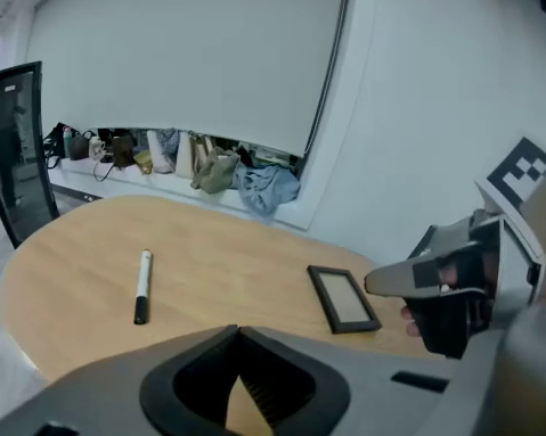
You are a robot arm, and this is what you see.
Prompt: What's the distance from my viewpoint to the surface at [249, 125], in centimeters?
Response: 94.7 cm.

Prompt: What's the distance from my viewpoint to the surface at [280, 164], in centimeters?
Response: 123.3 cm.

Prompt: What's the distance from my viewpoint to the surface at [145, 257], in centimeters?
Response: 23.2 cm.

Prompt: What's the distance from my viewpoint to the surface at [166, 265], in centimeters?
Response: 25.1 cm.

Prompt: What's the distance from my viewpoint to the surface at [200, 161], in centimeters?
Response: 88.0 cm.

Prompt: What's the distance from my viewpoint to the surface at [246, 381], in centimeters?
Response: 7.8 cm.

